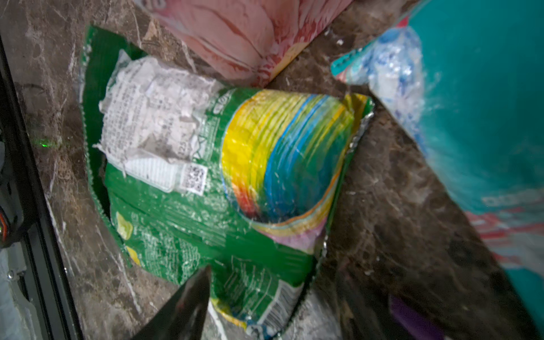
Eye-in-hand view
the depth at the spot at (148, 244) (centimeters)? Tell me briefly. The depth of the spot at (148, 244) is 9.5 centimeters.
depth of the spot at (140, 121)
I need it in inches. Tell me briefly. In camera coordinates, the spot at (140, 121) has a depth of 3.4 inches.
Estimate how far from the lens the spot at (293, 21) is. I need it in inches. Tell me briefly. The distance from the camera to the spot at (293, 21) is 3.4 inches.
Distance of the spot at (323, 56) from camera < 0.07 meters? no
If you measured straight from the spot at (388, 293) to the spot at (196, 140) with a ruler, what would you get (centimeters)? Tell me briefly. As the crow flies, the spot at (388, 293) to the spot at (196, 140) is 11.0 centimeters.
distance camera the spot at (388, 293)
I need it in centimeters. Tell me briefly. In this image, the depth of the spot at (388, 293) is roughly 9.0 centimeters.
